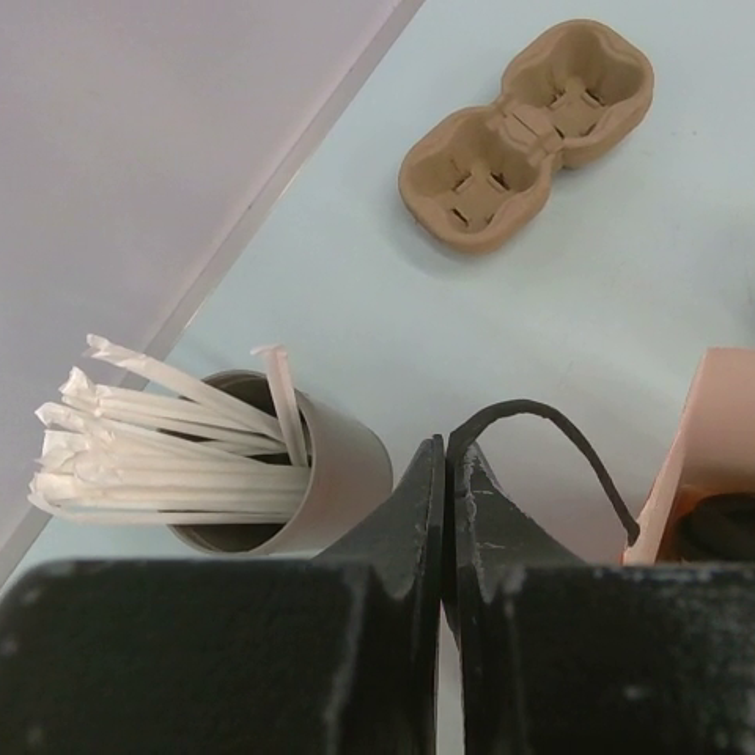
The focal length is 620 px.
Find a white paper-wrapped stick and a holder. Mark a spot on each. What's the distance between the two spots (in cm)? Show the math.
White paper-wrapped stick: pixel (103, 349), depth: about 32.0 cm
Holder: pixel (579, 87), depth: about 51.6 cm
Difference in the image plane: about 37.1 cm
Depth difference = 51.6 - 32.0 = 19.6 cm
Straight-line distance = sqrt(difference in the image plane^2 + depth difference^2) = sqrt(37.1^2 + 19.6^2) = 42.0 cm
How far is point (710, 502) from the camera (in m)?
0.332
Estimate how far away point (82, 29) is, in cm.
37.8
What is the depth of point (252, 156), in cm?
55.6
